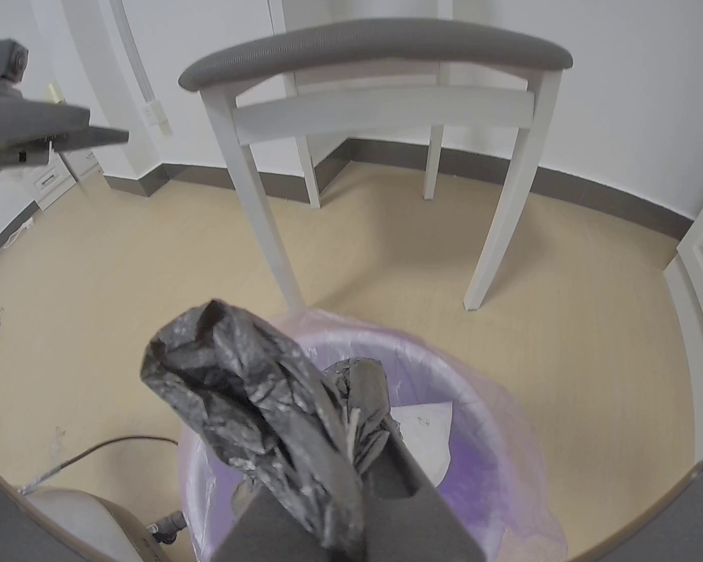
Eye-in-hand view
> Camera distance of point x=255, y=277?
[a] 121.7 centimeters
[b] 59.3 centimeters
[b]
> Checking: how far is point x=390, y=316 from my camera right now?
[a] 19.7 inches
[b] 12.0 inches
[a]
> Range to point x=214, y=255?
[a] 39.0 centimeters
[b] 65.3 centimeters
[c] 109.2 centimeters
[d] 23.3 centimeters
[b]
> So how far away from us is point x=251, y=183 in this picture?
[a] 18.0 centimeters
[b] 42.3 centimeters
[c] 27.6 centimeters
[c]
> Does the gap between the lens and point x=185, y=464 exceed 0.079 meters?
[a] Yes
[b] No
[a]
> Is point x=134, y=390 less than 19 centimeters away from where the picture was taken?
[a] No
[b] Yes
[a]
